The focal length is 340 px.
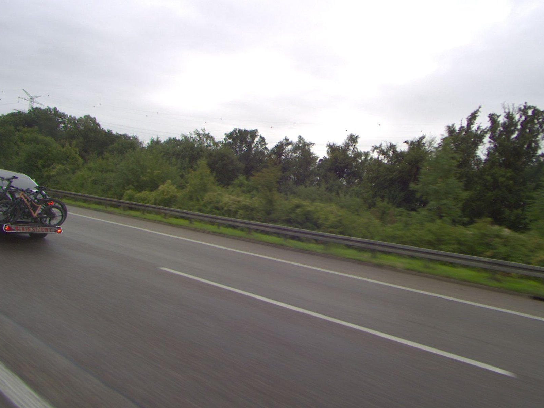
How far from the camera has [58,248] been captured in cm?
665

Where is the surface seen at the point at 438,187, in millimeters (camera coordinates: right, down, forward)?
(8243, -803, 16130)

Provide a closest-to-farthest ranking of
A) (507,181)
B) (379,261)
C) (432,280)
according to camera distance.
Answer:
1. (432,280)
2. (379,261)
3. (507,181)

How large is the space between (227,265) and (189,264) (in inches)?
38.3

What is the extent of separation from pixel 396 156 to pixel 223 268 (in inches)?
2186

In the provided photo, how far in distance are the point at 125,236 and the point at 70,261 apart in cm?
469

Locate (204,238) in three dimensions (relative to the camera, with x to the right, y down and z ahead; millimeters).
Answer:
(-2652, 1336, 13508)

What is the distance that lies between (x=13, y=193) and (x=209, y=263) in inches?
160

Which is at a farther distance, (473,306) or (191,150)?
(191,150)

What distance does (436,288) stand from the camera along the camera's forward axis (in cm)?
838

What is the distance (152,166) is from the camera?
2819cm

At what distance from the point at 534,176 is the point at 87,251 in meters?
52.1

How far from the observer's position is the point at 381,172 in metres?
59.5

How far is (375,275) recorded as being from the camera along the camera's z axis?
9265 millimetres

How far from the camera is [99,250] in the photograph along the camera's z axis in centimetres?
826

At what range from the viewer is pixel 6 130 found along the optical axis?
138 ft

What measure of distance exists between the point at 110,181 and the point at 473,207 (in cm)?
4308

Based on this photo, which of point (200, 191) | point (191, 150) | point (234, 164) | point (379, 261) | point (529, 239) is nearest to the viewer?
point (379, 261)

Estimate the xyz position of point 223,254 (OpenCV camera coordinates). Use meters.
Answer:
(-1.44, 1.45, 10.08)

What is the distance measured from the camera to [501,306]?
7265 millimetres

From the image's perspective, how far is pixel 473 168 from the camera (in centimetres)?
4545

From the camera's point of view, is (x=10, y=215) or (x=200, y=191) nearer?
(x=10, y=215)
